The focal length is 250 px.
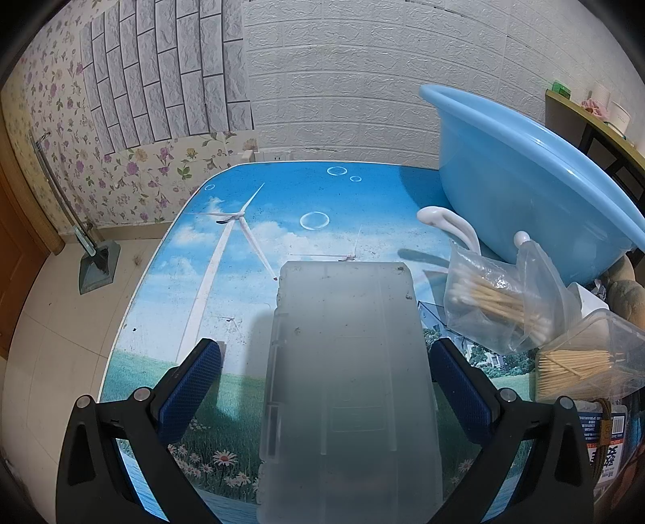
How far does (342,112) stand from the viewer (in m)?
0.568

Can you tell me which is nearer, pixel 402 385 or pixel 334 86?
pixel 402 385

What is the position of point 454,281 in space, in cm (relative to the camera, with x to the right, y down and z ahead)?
(6.6, 0.6, 11.3)

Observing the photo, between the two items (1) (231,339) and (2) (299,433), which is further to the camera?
(1) (231,339)

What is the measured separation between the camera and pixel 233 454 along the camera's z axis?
0.081 m

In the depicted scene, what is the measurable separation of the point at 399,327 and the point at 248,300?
8.4 centimetres

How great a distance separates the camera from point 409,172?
232mm

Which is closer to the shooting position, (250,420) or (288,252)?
(250,420)

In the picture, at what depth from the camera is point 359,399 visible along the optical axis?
0.241 feet

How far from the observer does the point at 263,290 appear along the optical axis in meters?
0.138

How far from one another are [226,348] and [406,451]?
0.096 meters

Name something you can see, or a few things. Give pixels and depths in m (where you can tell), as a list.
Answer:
- large blue basin (524,181): 0.093 m
- frosted plastic box (347,363): 0.081 m
- dustpan (96,262)
- picture-printed table (281,210): 0.188 m
- clear toothpick box (585,363)

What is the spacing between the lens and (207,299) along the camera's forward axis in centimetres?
13.4

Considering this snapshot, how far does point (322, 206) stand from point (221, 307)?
0.109m

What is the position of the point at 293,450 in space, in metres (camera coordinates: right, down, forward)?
(-0.010, 0.057, 0.062)

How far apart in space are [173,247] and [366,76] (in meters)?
0.612

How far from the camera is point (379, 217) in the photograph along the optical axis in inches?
7.13

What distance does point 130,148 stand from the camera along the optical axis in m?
0.606
